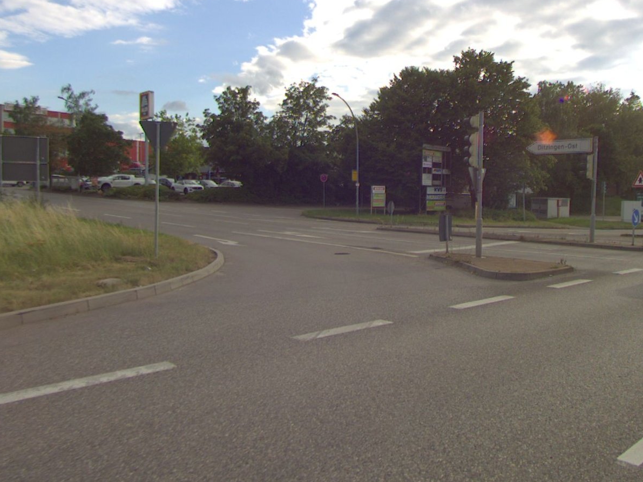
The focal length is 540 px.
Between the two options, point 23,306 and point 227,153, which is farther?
point 227,153

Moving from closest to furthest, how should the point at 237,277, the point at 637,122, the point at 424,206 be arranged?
the point at 237,277
the point at 424,206
the point at 637,122

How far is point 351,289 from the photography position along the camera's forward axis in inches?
378

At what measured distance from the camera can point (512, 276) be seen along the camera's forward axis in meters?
11.0

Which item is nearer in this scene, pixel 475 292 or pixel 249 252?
pixel 475 292

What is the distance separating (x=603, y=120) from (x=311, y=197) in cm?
4017

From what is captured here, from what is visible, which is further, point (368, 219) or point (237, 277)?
point (368, 219)

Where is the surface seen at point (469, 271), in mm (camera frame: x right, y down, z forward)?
(3284, 636, 11936)

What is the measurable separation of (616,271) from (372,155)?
3046cm

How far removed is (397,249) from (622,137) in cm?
5713

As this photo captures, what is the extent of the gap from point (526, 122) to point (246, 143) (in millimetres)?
24740

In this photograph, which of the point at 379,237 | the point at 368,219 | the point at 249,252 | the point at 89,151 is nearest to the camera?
the point at 249,252

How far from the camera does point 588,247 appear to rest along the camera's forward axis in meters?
18.0

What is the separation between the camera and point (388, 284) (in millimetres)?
10108

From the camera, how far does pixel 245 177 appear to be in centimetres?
5222

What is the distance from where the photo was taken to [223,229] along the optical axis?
995 inches

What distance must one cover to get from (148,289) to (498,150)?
3614cm

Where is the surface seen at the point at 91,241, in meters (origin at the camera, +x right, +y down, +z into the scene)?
(-5.01, 0.00, 11.74)

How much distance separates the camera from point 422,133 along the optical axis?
40242mm

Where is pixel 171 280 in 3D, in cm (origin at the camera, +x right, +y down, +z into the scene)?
(-266, 67, 961)

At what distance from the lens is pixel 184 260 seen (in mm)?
12329

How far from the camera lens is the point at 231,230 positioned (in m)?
24.5

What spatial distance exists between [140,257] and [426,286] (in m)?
6.16
